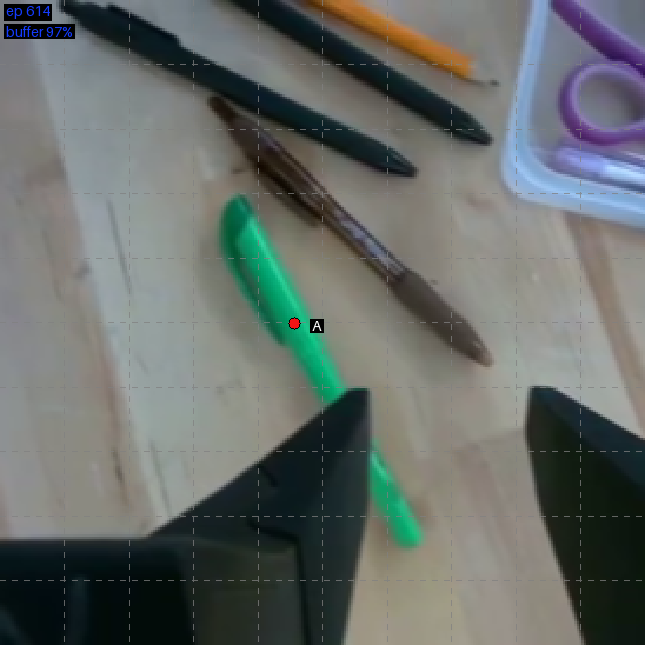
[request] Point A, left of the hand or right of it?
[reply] Left
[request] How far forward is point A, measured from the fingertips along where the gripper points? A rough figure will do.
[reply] 10 centimeters
